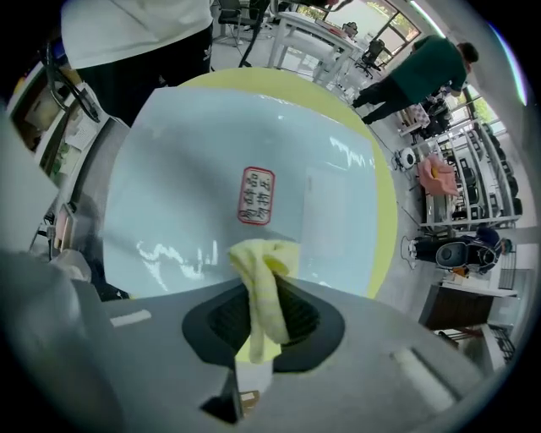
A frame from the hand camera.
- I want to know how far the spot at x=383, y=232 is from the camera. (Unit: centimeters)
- 23.3 cm
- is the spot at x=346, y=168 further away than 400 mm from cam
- No
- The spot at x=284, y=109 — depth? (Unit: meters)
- 0.195 m
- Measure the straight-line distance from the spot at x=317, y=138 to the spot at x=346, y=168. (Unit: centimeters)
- 8.0 cm
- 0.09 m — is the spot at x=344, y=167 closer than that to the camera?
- No
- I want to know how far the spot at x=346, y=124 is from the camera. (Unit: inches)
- 9.0 in
